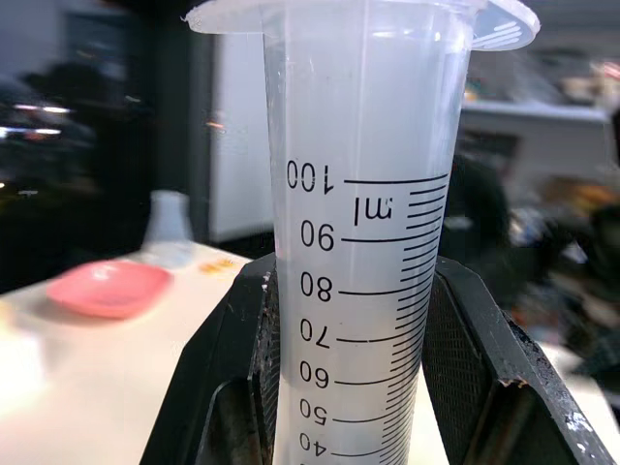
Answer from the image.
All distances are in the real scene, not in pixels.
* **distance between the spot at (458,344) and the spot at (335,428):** 35 millimeters
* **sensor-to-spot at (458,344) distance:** 68 millimeters
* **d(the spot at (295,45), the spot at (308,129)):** 14 millimeters
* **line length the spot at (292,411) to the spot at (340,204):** 52 millimeters
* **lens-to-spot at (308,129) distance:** 64 millimeters
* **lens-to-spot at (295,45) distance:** 62 millimeters
